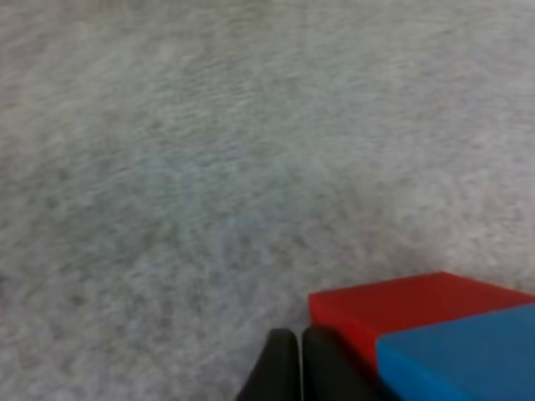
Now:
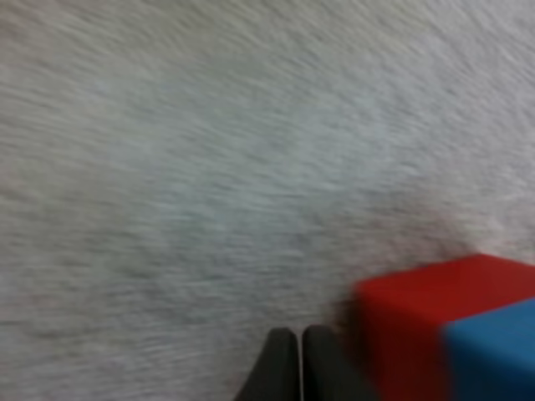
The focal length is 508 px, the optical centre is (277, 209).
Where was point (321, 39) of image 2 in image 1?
out of view
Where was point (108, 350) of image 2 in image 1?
out of view
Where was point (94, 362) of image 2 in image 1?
out of view
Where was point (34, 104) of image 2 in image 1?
out of view
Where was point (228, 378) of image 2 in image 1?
out of view
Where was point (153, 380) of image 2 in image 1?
out of view
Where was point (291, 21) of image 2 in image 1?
out of view
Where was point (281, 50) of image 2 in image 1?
out of view
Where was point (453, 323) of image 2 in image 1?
on the gripper
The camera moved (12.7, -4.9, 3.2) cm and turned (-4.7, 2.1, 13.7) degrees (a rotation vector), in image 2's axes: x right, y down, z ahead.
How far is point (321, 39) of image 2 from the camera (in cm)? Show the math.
Same point in image 1: out of view, so can't triangulate
Depth ≈ 12.3 cm
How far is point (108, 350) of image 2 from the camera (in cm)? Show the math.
Same point in image 1: out of view, so can't triangulate
Depth ≈ 11.9 cm
